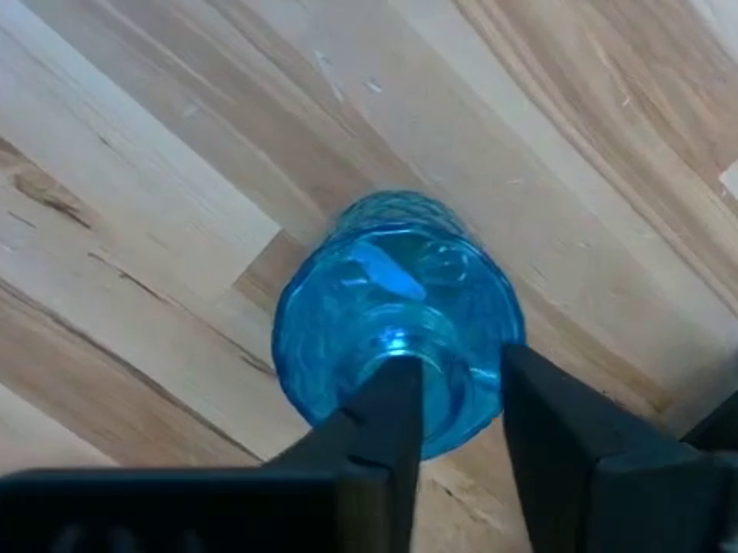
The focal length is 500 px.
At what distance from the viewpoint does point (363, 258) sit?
4.63 inches

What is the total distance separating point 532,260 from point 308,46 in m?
0.12

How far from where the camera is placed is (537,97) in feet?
0.60

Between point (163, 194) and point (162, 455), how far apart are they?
0.12m

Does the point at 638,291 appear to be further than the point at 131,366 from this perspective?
No

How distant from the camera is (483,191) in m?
0.19

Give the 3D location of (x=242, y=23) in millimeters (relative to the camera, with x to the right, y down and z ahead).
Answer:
(-45, -90, 181)

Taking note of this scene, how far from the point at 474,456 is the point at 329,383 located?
0.14 metres

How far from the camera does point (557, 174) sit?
0.19 meters

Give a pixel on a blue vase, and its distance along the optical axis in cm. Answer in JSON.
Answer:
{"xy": [375, 291], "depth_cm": 11.6}

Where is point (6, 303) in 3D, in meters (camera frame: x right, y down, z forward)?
(-0.146, 0.011, 0.214)

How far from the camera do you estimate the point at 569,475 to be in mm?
66

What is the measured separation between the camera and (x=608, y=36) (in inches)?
6.86

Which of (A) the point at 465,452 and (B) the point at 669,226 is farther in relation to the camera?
(A) the point at 465,452

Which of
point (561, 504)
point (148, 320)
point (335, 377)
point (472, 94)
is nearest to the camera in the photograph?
point (561, 504)

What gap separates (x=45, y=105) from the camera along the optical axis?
7.58 inches

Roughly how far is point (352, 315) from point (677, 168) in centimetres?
15.2

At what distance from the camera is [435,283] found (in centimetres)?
11.5
